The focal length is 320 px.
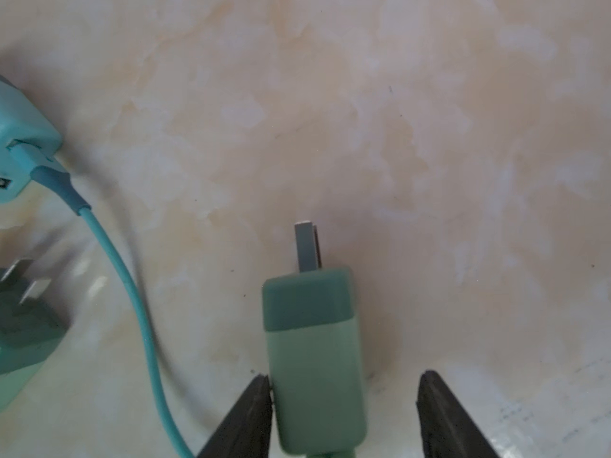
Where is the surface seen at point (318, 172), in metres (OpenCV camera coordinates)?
(0.006, -0.024, 0.139)

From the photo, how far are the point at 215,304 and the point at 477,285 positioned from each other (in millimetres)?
108

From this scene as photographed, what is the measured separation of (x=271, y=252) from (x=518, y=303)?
0.333 ft

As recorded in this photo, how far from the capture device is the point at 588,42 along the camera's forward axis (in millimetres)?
120

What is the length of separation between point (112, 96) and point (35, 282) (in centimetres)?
8.4

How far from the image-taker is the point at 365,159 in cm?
13.5

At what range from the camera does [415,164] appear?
13.1cm

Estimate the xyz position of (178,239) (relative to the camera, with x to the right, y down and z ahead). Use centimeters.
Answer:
(-5.4, 0.3, 14.8)

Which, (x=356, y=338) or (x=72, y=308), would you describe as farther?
(x=72, y=308)

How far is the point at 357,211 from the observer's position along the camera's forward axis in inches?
5.27

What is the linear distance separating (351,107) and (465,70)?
0.053 m

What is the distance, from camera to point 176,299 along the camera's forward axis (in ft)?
0.477

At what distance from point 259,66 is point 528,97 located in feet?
0.395

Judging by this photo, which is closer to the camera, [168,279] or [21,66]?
[168,279]

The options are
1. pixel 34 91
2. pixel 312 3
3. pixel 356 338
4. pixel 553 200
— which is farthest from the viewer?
pixel 34 91

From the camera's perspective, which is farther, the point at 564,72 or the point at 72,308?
the point at 72,308

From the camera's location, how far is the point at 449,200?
127 mm

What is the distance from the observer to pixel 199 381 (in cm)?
14.0

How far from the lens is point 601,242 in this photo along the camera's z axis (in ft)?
0.373

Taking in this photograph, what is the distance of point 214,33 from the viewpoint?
154mm

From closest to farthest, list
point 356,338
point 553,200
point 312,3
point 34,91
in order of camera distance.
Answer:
point 356,338, point 553,200, point 312,3, point 34,91

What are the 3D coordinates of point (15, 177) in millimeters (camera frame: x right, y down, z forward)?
(-126, -22, 157)

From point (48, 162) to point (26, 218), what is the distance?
34 millimetres
